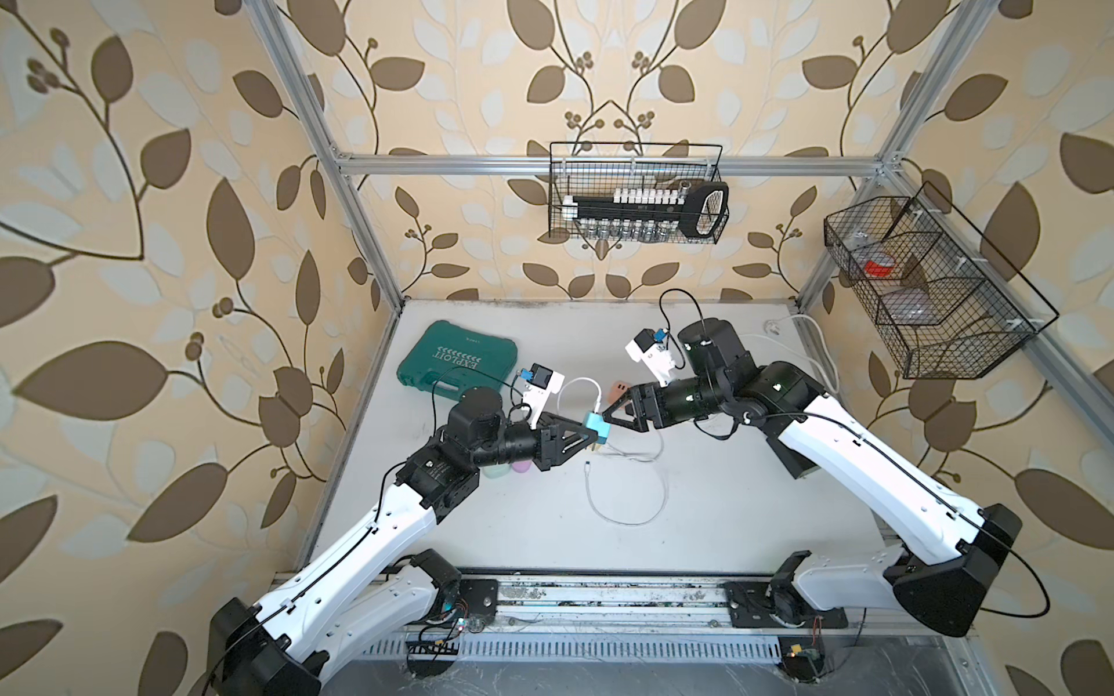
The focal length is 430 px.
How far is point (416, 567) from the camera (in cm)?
65.2
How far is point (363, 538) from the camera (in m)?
0.469
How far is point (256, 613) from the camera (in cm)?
40.9
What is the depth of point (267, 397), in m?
0.764
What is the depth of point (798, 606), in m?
0.648
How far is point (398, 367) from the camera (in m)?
1.029
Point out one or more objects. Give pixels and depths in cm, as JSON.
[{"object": "white cable of yellow charger", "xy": [662, 468], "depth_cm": 91.6}, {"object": "green plastic tool case", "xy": [447, 360], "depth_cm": 104.0}, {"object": "black socket set rail", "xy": [597, 218], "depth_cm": 86.9}, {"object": "white power strip cord", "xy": [771, 326], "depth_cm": 113.1}]
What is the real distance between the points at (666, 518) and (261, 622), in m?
0.660
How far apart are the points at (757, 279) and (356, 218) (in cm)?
105.4
